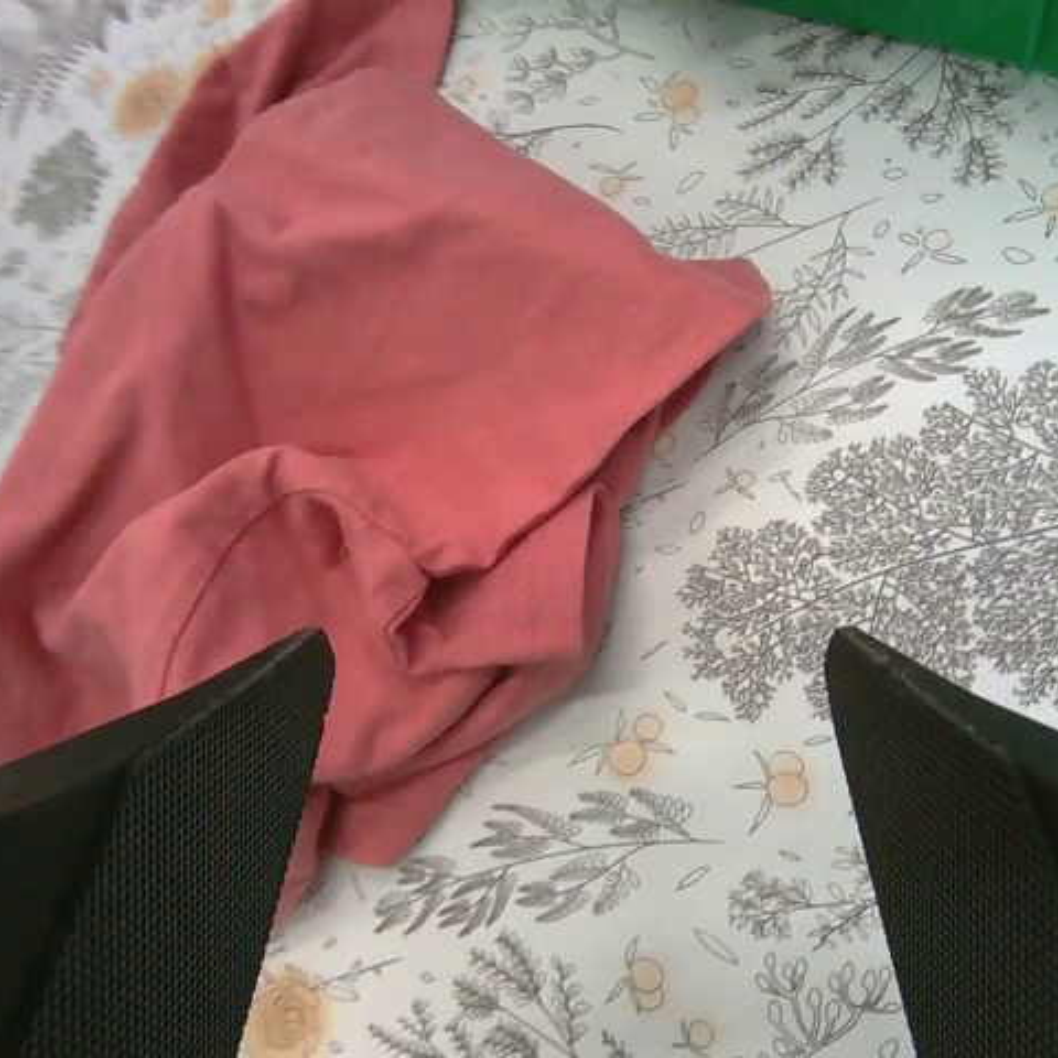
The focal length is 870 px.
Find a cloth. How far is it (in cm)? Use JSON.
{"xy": [375, 369], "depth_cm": 26.7}
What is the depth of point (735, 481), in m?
0.271
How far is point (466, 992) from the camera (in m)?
0.255
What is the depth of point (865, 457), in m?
0.259
